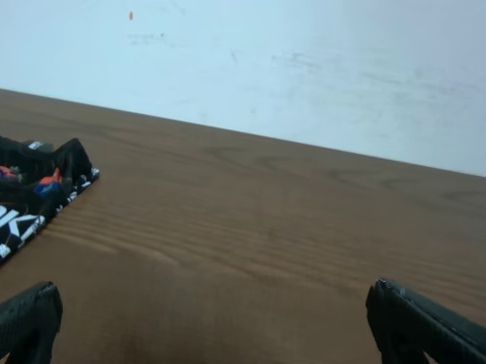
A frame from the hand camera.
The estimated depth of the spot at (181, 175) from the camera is 18.0 in.
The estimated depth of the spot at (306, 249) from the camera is 14.9 in.
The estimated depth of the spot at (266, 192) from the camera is 18.2 in.
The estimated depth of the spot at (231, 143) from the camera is 22.6 in.
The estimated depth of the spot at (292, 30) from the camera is 21.0 in.
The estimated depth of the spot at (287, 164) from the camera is 21.5 in.
